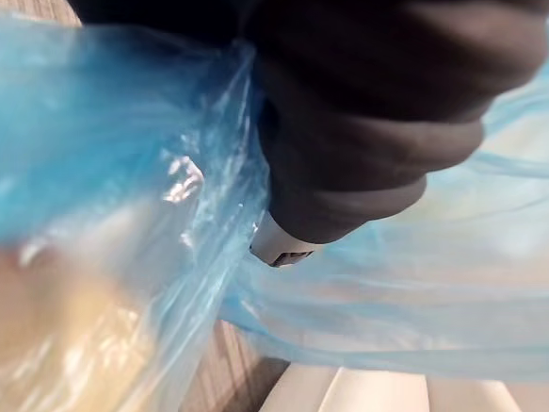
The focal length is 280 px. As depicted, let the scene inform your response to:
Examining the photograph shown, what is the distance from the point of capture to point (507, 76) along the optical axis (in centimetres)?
6.9

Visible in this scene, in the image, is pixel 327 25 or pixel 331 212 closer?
pixel 327 25

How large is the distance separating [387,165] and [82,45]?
5.83 inches

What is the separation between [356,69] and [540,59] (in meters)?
0.046

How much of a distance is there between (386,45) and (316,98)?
0.075 ft

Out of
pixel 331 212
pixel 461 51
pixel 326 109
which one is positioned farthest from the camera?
pixel 331 212

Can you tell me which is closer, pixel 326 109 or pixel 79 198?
pixel 326 109

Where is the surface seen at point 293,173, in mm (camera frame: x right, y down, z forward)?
(6, -10, 85)

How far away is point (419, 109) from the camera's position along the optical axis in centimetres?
7.6

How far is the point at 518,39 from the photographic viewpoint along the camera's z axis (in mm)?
64

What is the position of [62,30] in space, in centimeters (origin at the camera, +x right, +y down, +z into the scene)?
(-9.4, -7.7, 12.7)

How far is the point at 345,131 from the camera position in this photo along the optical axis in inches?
3.22

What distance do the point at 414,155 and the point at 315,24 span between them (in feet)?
0.151

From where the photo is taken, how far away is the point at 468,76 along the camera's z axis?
0.216ft

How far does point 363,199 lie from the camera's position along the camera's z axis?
0.101 meters

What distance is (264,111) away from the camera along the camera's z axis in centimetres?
11.4

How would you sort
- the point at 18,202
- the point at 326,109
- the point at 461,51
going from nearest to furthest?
the point at 461,51, the point at 326,109, the point at 18,202

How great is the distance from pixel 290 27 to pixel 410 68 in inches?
1.27

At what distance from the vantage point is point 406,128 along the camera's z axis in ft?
0.265

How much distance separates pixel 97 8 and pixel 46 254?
0.138 metres

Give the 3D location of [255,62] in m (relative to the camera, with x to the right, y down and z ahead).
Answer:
(-0.006, -0.046, 0.093)

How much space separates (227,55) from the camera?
0.117m
